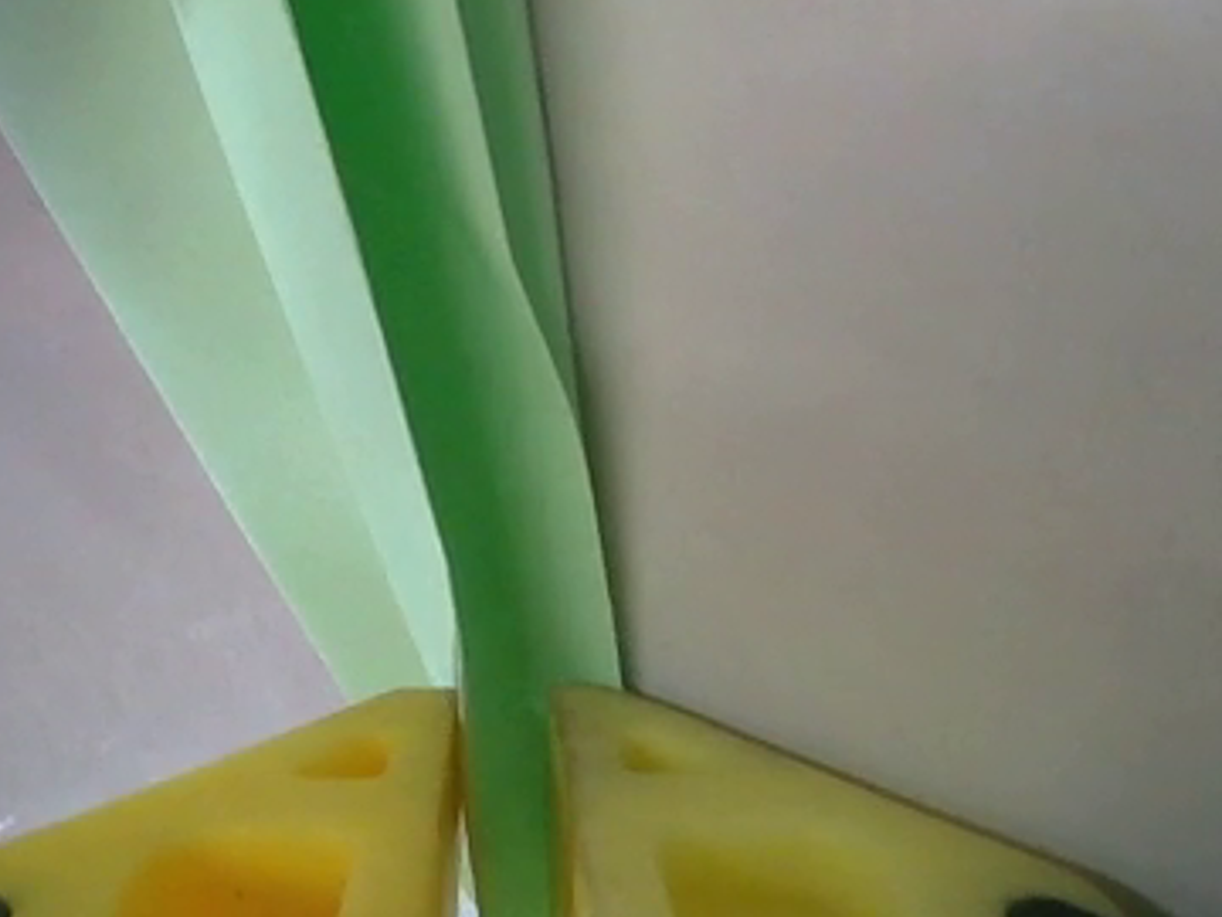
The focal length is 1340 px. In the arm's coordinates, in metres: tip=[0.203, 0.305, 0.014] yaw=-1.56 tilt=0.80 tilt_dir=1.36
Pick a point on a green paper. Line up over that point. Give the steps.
Green paper: at (317, 242)
Where the gripper would land: (508, 755)
Gap right in the picture ≈ -0.021 m
Gap up in the picture ≈ 0.033 m
Picture right, in the arm's axes = (cos(yaw), sin(yaw)) = (cos(-1.56), sin(-1.56)) = (0.011, -1.000)
Picture up, in the arm's axes = (-sin(yaw), cos(yaw)) = (1.000, 0.011)
Move = gap right · picture right + gap up · picture up = -0.021 · (0.011, -1.000) + 0.033 · (1.000, 0.011) = (0.033, 0.021) m
Goal = tip + move = (0.203, 0.305) + (0.033, 0.021) = (0.236, 0.326) m
Length of the move = √(0.033² + 0.021²) = 0.039 m
Lined up to begin with (within 0.02 m)? 0.039 ≥ 0.02, so no
